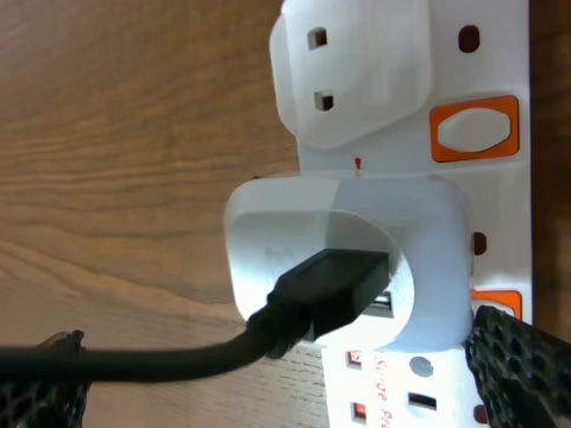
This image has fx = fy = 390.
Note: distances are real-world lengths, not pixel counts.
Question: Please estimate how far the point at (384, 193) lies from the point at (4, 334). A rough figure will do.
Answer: 416 mm

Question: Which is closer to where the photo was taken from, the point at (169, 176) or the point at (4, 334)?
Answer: The point at (169, 176)

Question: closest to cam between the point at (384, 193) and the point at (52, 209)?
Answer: The point at (384, 193)

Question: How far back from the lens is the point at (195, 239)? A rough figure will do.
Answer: 197 mm

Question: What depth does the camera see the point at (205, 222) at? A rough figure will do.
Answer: 191 mm

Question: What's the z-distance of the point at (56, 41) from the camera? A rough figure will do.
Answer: 216 mm

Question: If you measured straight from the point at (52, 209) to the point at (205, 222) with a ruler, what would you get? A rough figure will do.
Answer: 142 mm

